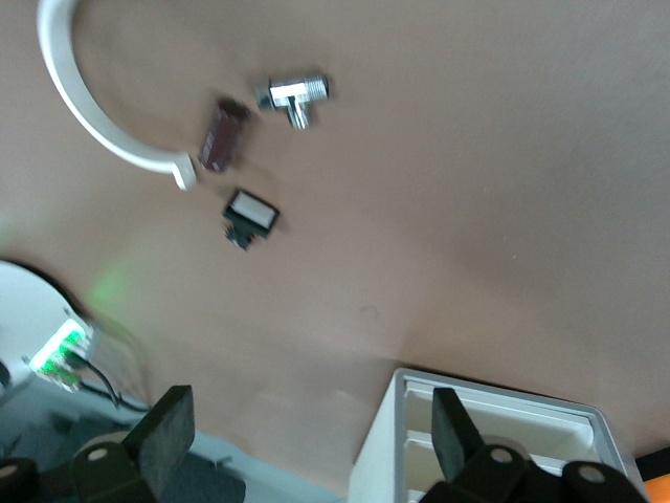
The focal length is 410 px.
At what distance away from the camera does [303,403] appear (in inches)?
25.95

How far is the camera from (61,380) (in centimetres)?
62.3

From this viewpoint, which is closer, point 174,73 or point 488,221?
point 174,73

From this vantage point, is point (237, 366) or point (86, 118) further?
point (237, 366)

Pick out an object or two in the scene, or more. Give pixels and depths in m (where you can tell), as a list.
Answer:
- cabinet (382,465)
- metal tee fitting (295,96): 0.321 m
- brown block (219,136): 0.348 m

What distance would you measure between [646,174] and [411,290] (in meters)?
0.240

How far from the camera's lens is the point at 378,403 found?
62.2 cm

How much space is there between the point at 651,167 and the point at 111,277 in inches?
23.74

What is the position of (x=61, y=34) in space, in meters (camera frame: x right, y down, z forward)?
(-0.228, -0.183, 0.332)

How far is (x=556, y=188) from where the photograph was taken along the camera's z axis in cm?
35.5

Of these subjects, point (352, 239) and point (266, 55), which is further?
point (352, 239)

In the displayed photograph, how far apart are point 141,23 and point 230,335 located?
0.390 m

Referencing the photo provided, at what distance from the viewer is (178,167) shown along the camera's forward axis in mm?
381

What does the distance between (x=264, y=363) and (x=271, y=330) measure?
8.1 centimetres

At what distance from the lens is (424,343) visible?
20.31 inches

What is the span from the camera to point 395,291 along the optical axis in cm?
46.7

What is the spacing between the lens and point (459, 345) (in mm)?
508

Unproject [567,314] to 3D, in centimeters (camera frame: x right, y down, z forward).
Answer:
(25.5, 6.5, 44.7)
